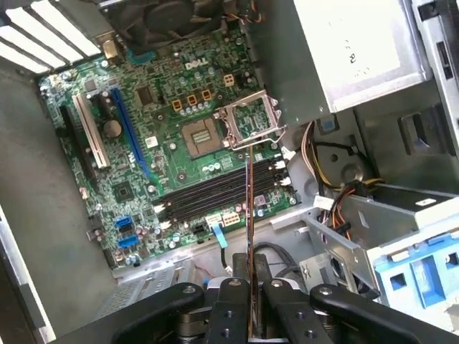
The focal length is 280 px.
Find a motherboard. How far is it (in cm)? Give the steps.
Position in the image: (156, 127)
Opposite edges: (74, 174), (275, 108)
Apparent size = sqrt((275 - 74)**2 + (174 - 108)**2) = 212 px
Physical size ~ 24.9 cm
Distance from the camera = focal length * physical size / apparent size = 280 * 24.9 / 212 = 32.9 cm
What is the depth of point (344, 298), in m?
0.101
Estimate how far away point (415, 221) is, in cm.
21.3
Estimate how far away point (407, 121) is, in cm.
21.0
